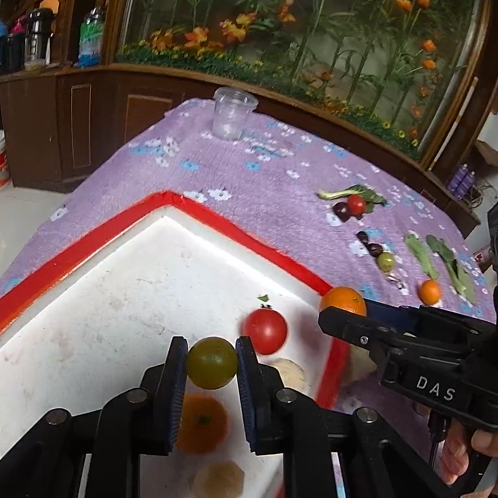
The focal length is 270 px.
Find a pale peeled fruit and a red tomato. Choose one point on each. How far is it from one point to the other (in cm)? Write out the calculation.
Pale peeled fruit: at (218, 482), depth: about 10.8 cm
Red tomato: at (265, 331), depth: about 17.1 cm
Difference in the image plane: about 7.7 cm
Depth difference = 17.1 - 10.8 = 6.3 cm
Total distance = sqrt(difference in the image plane^2 + depth difference^2) = sqrt(7.7^2 + 6.3^2) = 9.9 cm
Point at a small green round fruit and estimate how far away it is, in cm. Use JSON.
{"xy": [212, 363], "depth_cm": 10.5}
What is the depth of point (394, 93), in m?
0.920
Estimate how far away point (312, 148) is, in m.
0.534
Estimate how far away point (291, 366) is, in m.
0.163
